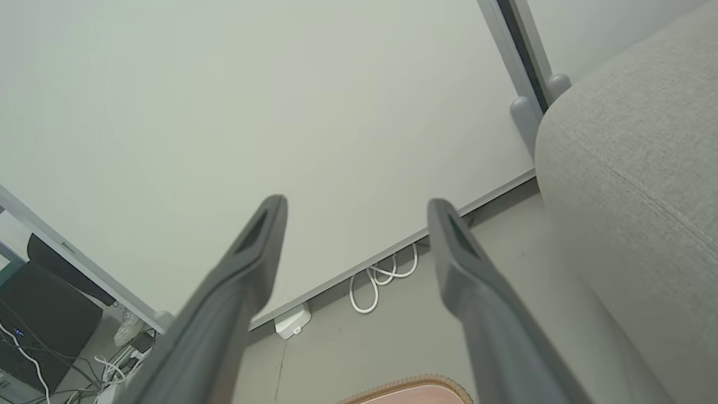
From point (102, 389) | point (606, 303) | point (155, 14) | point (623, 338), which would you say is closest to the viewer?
point (606, 303)

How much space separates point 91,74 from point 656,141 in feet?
2.565

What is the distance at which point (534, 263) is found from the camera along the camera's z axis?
0.669m

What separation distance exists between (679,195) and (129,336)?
5.497ft

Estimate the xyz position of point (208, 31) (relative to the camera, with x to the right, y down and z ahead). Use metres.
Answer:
(-0.247, -0.280, 0.568)

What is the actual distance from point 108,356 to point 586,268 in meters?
1.704

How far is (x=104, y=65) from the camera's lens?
0.583m

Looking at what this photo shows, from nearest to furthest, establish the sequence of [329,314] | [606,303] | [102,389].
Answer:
[606,303] → [329,314] → [102,389]

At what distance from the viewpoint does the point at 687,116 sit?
0.255 meters

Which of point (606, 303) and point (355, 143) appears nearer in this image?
point (606, 303)

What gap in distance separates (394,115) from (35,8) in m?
0.616

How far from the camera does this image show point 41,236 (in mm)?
749

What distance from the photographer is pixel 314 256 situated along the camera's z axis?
81.7 cm

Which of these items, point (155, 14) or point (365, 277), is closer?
point (155, 14)

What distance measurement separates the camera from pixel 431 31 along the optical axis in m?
0.589

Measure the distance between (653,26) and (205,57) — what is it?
2.606 feet

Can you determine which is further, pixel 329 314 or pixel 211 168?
pixel 329 314

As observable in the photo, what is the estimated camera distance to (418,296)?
77.3cm

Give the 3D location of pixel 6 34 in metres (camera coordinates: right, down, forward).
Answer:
(-0.584, -0.276, 0.548)

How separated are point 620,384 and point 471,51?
547 mm

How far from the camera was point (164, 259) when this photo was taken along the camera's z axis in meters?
0.795

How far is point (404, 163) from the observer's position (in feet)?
2.336

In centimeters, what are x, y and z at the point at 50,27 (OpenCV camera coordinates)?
(-50.3, -28.5, 54.8)
